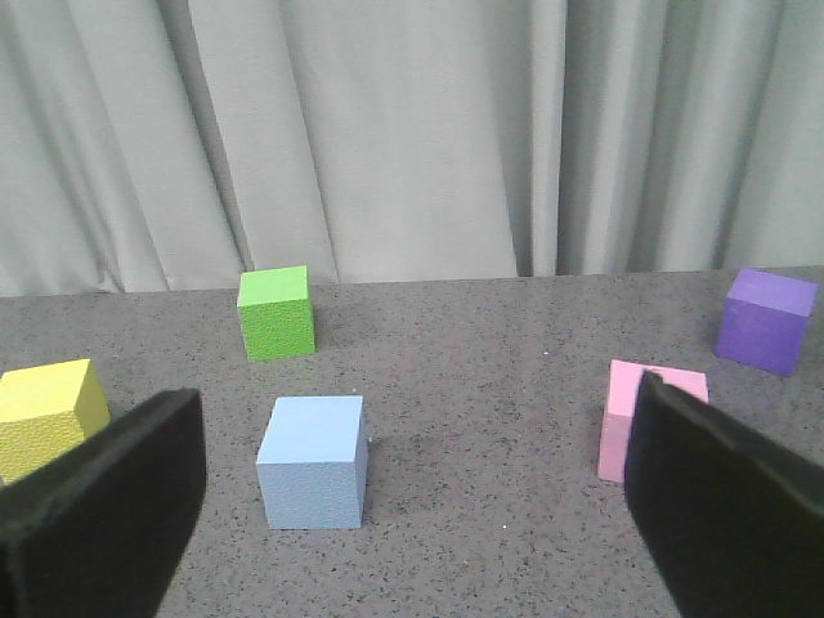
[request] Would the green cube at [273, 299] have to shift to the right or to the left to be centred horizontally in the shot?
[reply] Right
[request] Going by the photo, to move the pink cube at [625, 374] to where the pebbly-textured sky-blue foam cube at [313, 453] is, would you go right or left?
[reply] Left
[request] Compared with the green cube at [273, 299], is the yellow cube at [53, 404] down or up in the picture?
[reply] Down
